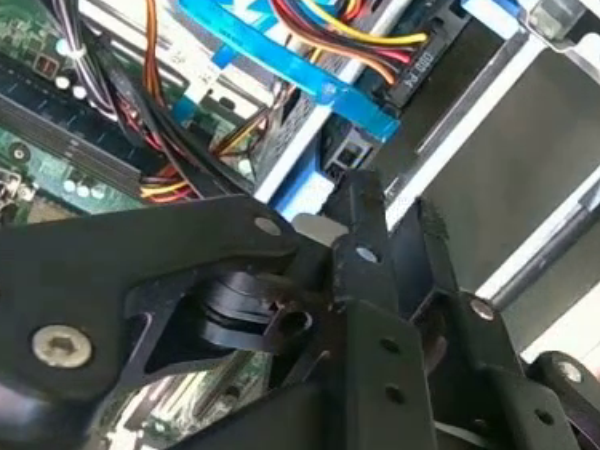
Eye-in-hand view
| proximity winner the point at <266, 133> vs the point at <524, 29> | The point at <524, 29> |
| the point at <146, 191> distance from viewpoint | 299 millimeters |
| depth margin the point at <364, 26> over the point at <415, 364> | 124 millimeters |
